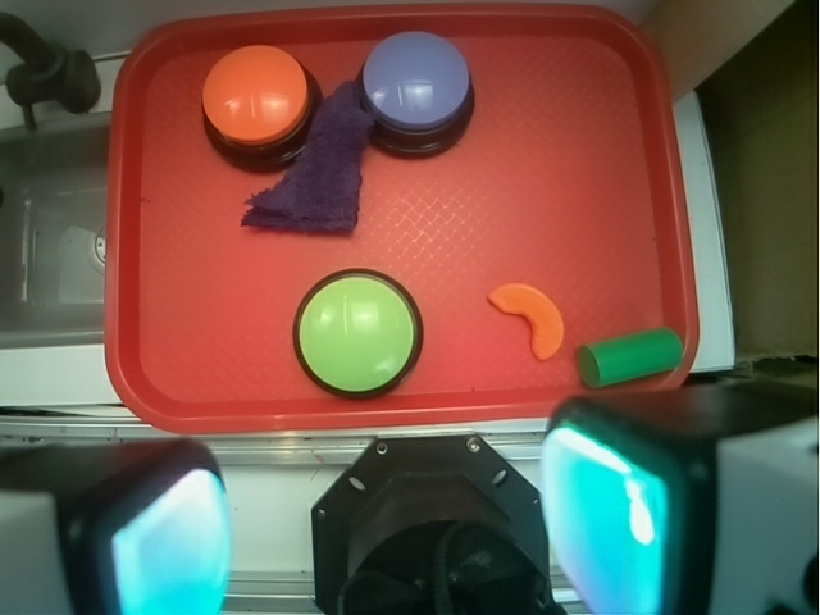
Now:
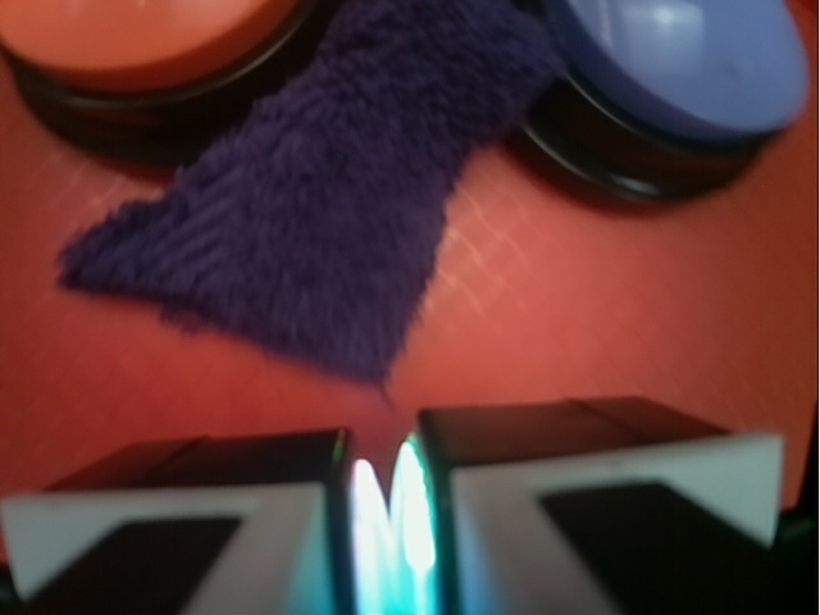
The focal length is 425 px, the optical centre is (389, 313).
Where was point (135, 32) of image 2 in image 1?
[259, 128]
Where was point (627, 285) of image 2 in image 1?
[420, 193]
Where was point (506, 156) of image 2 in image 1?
[374, 154]
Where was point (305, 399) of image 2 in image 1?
[311, 237]
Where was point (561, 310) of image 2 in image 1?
[397, 203]
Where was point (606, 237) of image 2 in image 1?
[412, 177]
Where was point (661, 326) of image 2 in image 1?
[435, 206]
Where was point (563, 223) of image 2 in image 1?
[395, 174]
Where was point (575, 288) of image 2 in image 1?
[401, 195]
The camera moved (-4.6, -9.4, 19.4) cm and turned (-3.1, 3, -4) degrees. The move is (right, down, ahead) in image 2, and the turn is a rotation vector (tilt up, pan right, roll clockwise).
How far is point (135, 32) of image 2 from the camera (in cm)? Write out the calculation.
Match in image 1: (259, 128)
Lens distortion: too large to triangulate
Depth by eye ~ 6.8 cm
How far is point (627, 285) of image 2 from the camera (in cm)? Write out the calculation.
Match in image 1: (420, 193)
Lens distortion: small
With the camera's turn undone = (420, 193) rotated by (3.1, -3, 4) degrees = (407, 170)
Parallax in x = 407 - 627 = -220 px
Pixels from centre = 407 - 389 = 18 px
Depth = (focal length * move right - pixels from centre * move ahead) / parallax = (425 * (-4.6) - 18 * 19.4) / (-220) = (-1955 - 349.2) / (-220) = -2304.2 / (-220) = 10.5 cm
